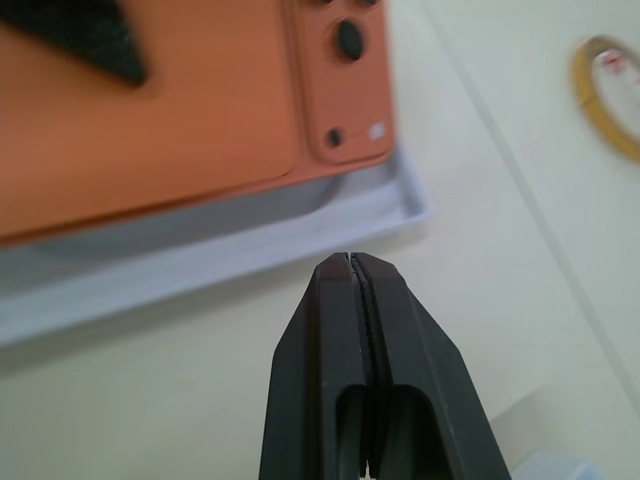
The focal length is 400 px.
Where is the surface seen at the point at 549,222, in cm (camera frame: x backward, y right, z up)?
(-25.6, 15.3, 1.1)

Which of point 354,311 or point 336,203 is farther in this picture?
point 336,203

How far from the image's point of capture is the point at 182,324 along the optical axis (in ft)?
0.489

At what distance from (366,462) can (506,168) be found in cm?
23.6

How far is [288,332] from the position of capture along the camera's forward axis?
7.2cm

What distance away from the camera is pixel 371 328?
6.8 cm

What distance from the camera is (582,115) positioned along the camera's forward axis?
0.318 metres

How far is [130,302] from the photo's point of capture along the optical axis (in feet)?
0.477

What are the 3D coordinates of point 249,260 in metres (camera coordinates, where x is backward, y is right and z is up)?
(-0.165, -0.027, -0.009)

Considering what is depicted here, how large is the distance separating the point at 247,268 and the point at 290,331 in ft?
0.311

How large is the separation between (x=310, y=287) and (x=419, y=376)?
0.095ft

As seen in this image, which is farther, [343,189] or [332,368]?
[343,189]

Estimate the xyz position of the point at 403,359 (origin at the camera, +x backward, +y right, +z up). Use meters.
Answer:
(-0.061, 0.014, -0.019)

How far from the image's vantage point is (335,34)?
0.155 meters

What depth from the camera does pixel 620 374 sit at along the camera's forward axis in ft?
0.788

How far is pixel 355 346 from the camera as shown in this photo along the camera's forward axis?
0.064m

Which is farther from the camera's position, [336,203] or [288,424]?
[336,203]

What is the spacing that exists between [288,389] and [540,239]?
0.777ft

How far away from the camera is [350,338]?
0.065 meters
